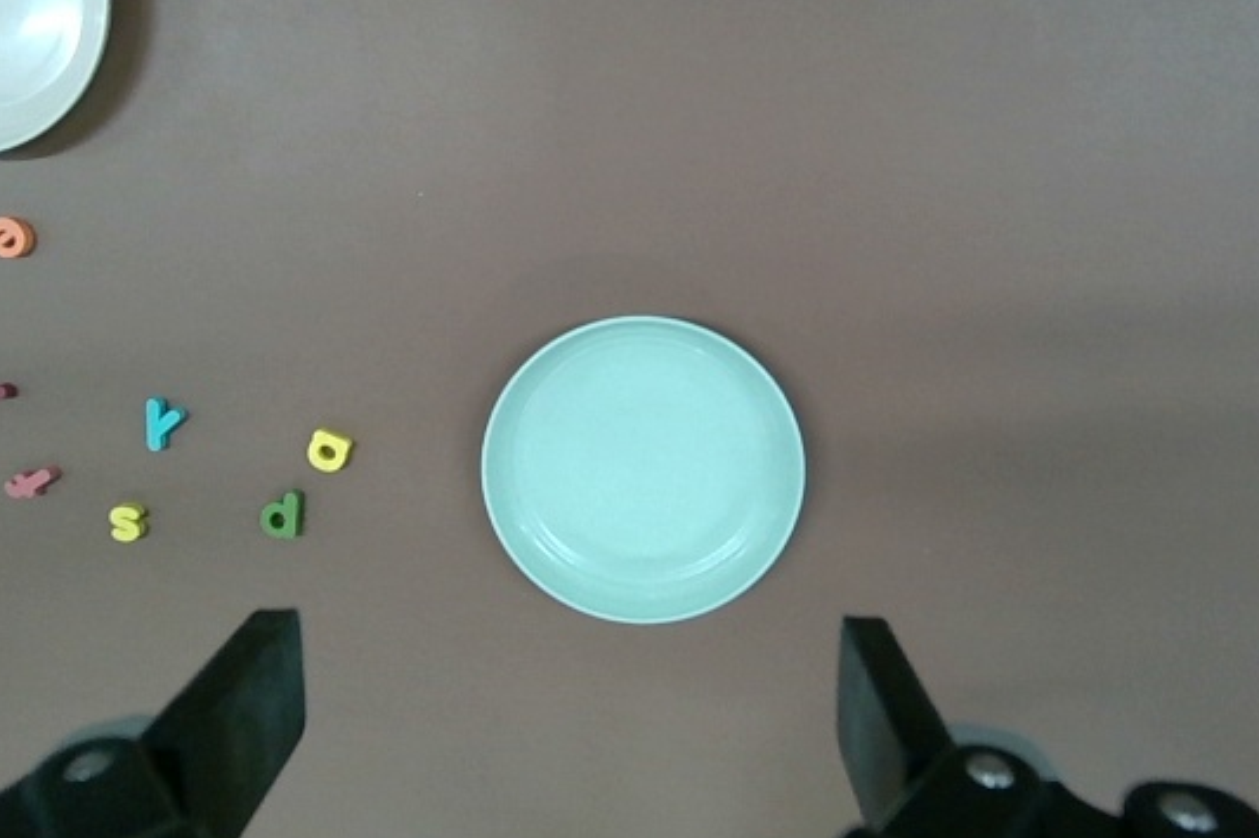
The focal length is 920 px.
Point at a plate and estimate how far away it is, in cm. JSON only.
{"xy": [641, 454], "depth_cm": 58.1}
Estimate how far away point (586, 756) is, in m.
0.626
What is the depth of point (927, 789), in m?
0.103
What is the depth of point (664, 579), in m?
0.591
